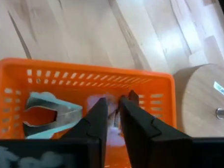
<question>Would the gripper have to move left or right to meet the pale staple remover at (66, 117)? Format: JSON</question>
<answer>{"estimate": "left"}</answer>
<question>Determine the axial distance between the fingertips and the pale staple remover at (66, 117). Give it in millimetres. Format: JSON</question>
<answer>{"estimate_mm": 35}</answer>
